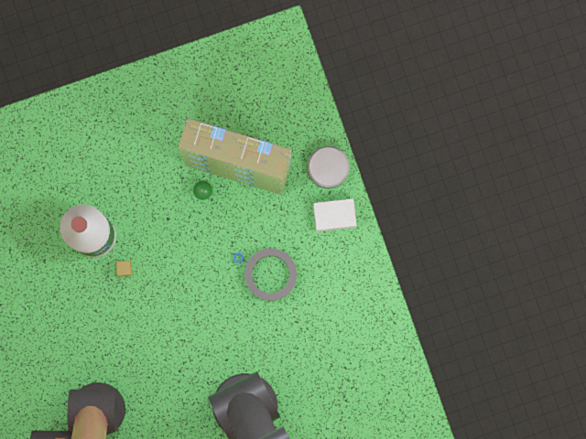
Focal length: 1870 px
Estimate depth: the bottle @ (x=88, y=230).
A) 1.8 m
B) 0.9 m
C) 3.5 m
C
Tell me how far it is between the block @ (x=334, y=215) and the bottle @ (x=88, y=230).
A) 0.5 m
B) 1.1 m
A
Does the gap between the lens and the block @ (x=334, y=215) exceed 2 m?
A) No
B) Yes
B
Not the pixel distance, the real one: how far is the cube @ (x=124, y=268) from the point at (x=235, y=164)?
A) 0.6 m
B) 0.3 m
C) 0.4 m
C
Judging from the image, how far is the point at (x=291, y=265) from the point at (x=113, y=244)?
A) 0.4 m
B) 0.2 m
C) 0.8 m
D) 1.8 m
A
What depth does the camera see the cube @ (x=124, y=268) at?
A) 3.8 m
B) 1.9 m
C) 7.4 m
D) 14.5 m
A
Depth of the point at (x=235, y=164) from the viewer?
A) 1.7 m
B) 0.8 m
C) 3.5 m
D) 7.2 m
C
